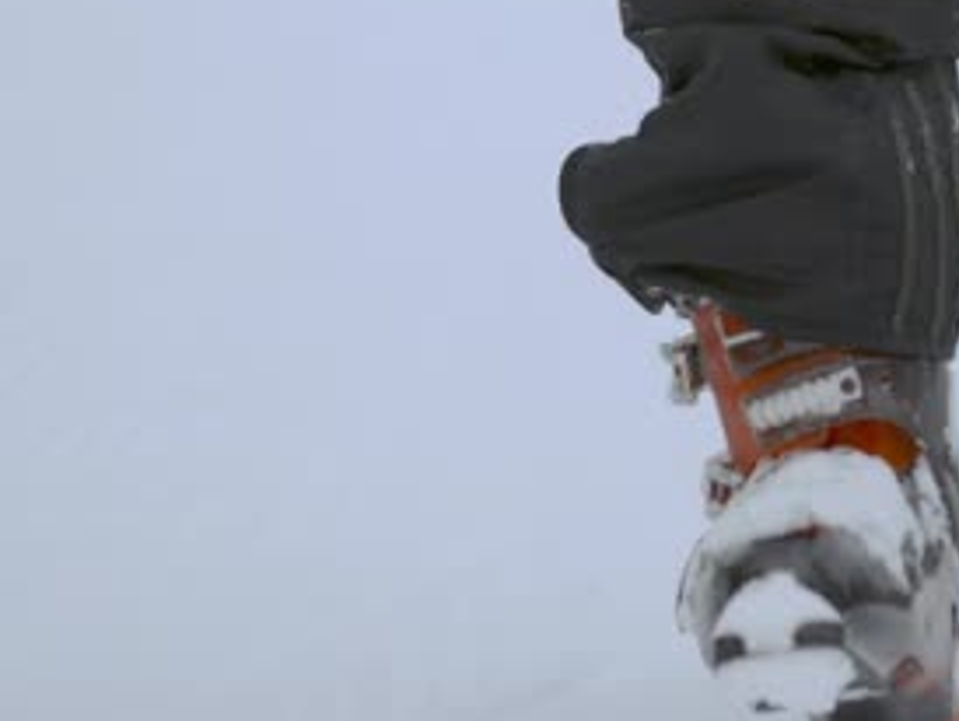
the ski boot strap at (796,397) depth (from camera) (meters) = 1.98
